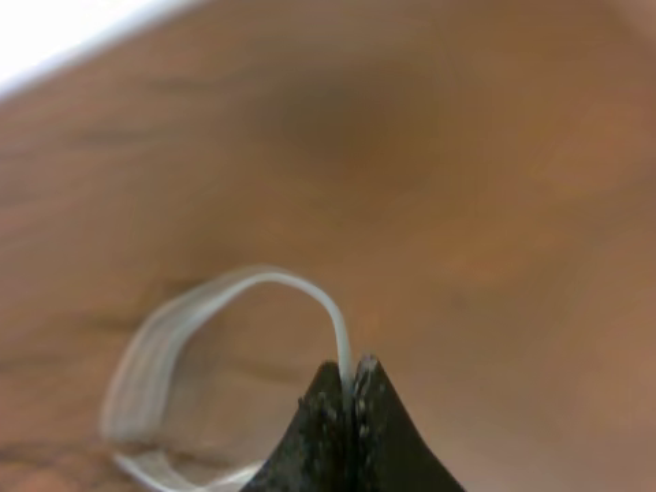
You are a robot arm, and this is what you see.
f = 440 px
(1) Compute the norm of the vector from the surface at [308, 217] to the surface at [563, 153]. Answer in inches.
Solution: 8.2 inches
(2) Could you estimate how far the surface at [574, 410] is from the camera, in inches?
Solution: 11.8 inches
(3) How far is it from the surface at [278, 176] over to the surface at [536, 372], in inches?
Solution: 9.6 inches
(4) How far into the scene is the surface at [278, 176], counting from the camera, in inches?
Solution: 14.4 inches
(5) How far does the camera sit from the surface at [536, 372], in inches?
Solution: 12.2 inches
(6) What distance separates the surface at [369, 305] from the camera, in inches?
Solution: 13.1 inches
